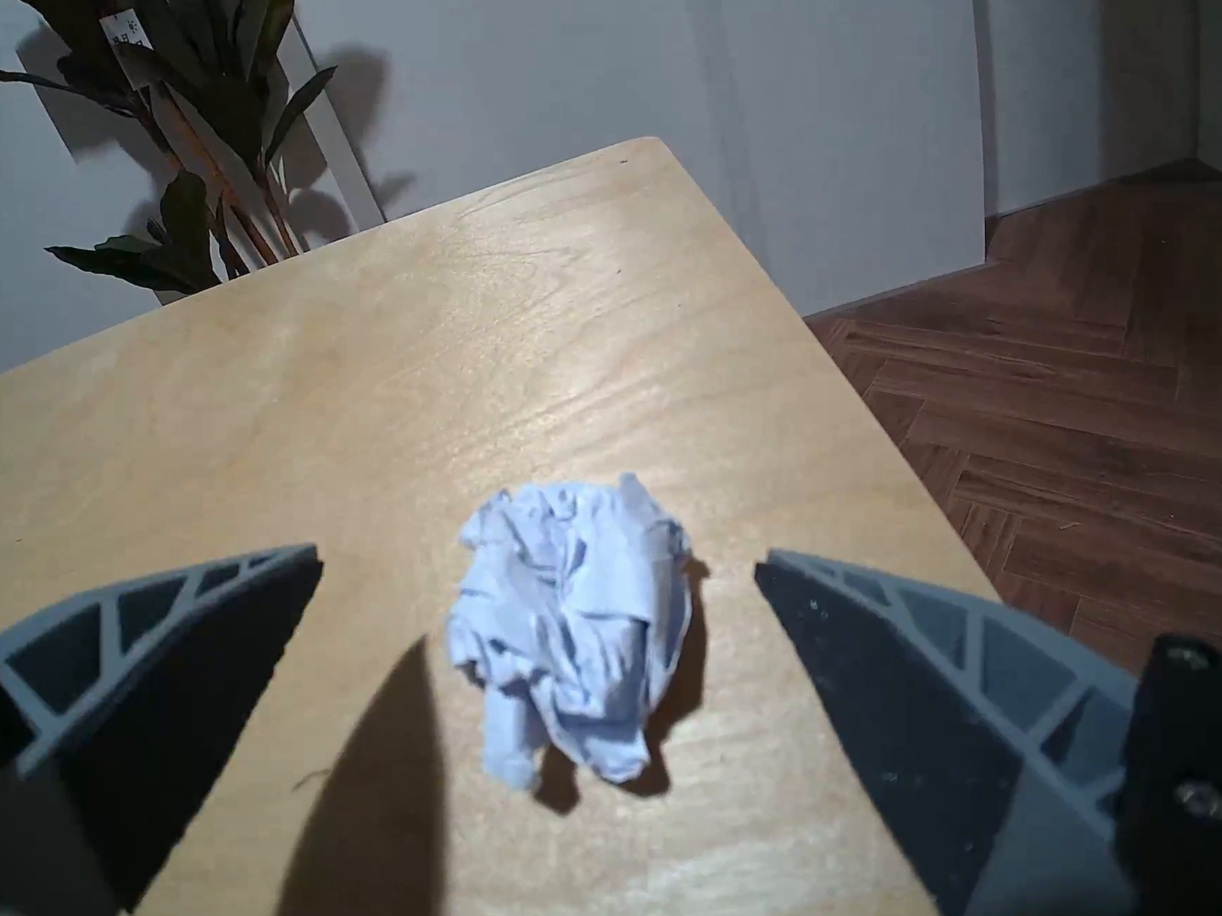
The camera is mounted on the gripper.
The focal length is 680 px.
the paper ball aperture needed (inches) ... 1.5
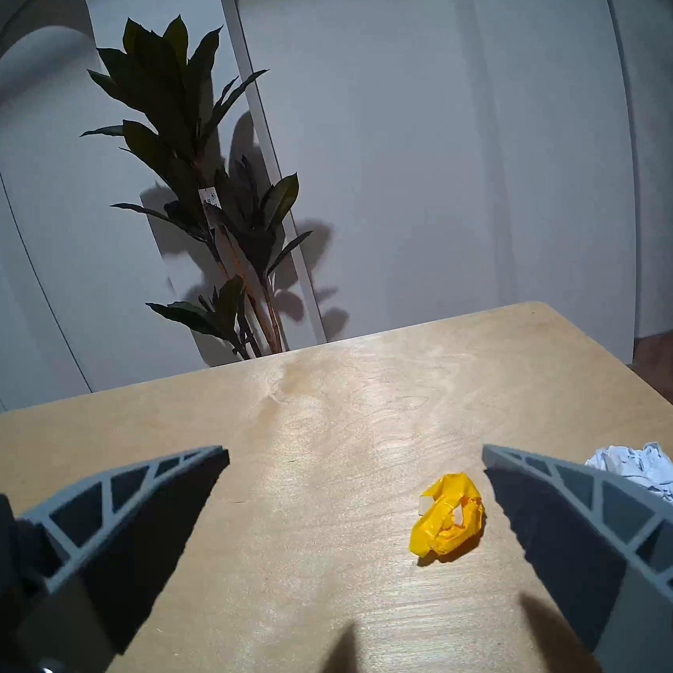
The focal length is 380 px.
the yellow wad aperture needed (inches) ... 1.8
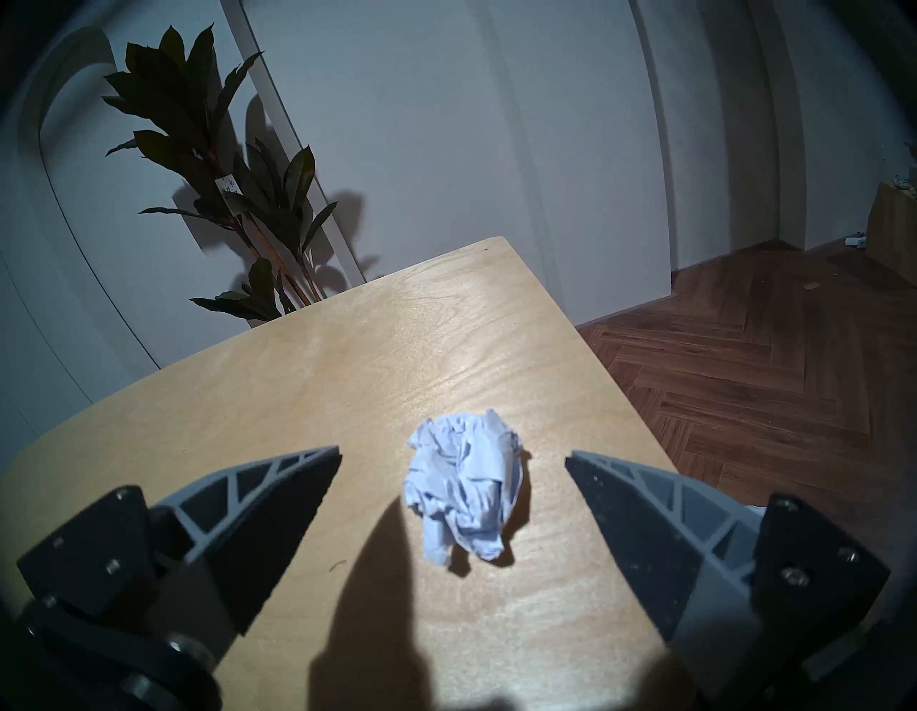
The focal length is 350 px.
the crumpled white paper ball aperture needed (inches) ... 1.6
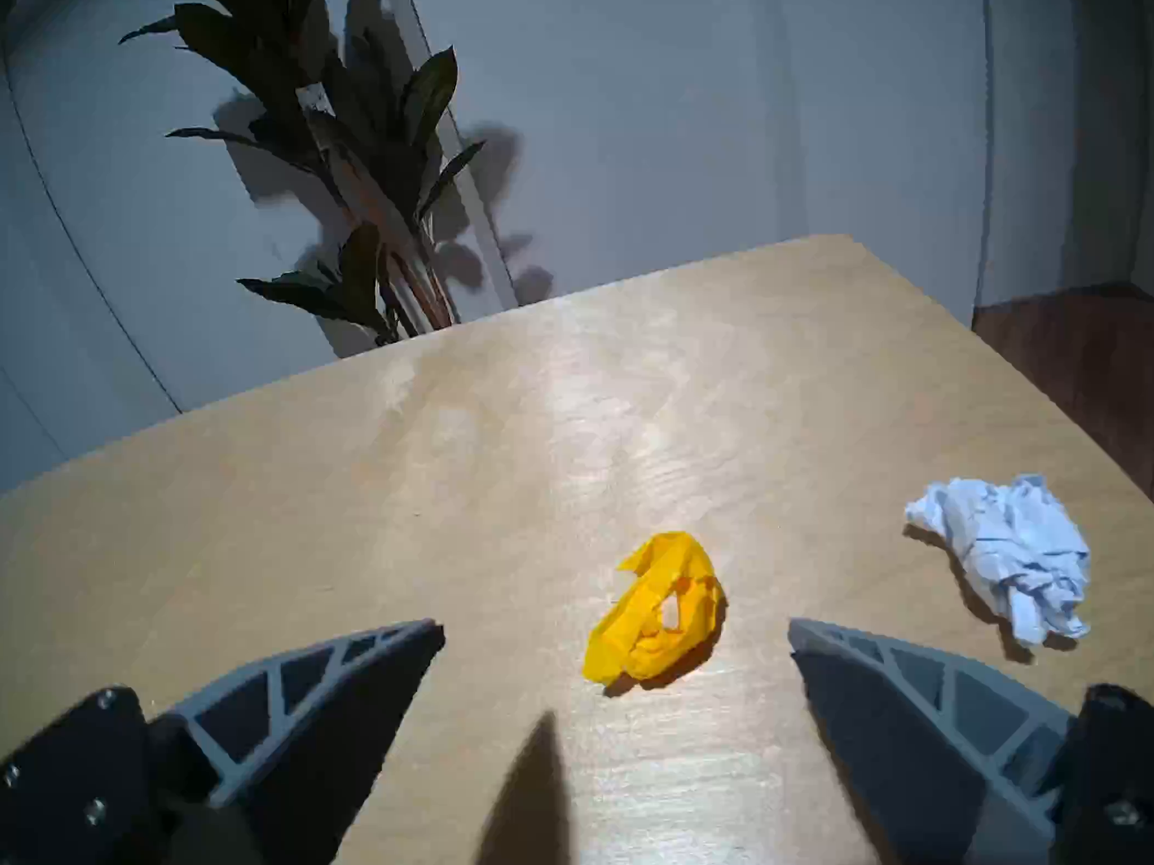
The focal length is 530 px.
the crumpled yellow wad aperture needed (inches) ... 1.2
